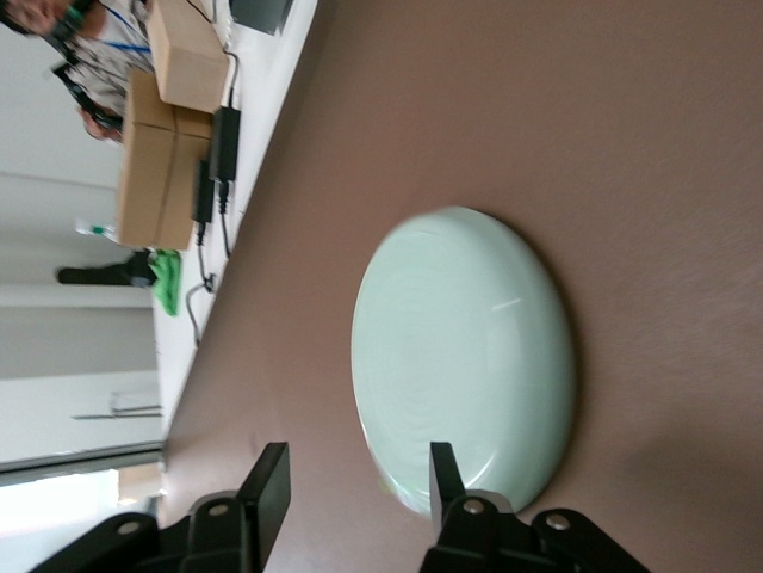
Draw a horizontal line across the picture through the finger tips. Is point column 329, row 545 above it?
no
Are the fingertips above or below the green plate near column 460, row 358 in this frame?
below
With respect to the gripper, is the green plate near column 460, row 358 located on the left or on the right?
right
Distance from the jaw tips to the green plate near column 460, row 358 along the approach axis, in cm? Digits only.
7.5
